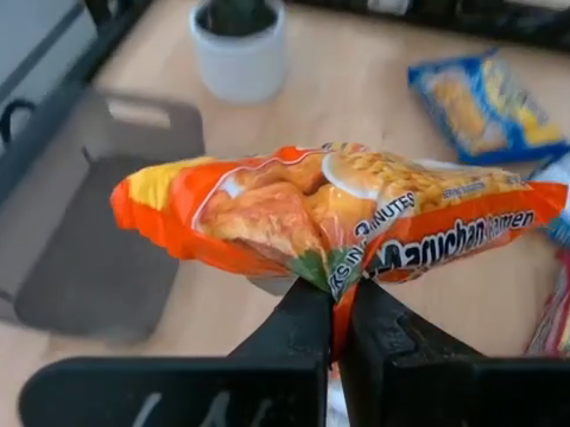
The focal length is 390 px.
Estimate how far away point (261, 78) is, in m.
0.41
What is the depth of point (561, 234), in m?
0.33
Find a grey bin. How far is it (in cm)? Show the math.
Position in the image: (30, 262)
Opposite edges: (32, 326), (87, 89)
Size in pixels = sqrt((87 - 32)**2 + (326 - 89)**2) = 243 px
Physical size ~ 20.1 cm
Distance = focal length * physical size / size in pixels = 390 * 20.1 / 243 = 32.3 cm
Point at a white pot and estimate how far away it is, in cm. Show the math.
Position in the image: (241, 61)
Opposite edges: (196, 53), (285, 50)
Size in pixels = sqrt((285 - 196)**2 + (53 - 50)**2) = 89 px
Physical size ~ 9.4 cm
Distance = focal length * physical size / size in pixels = 390 * 9.4 / 89 = 41.2 cm
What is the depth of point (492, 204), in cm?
10.6
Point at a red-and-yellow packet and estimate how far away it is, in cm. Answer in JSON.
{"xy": [336, 214], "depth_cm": 9.6}
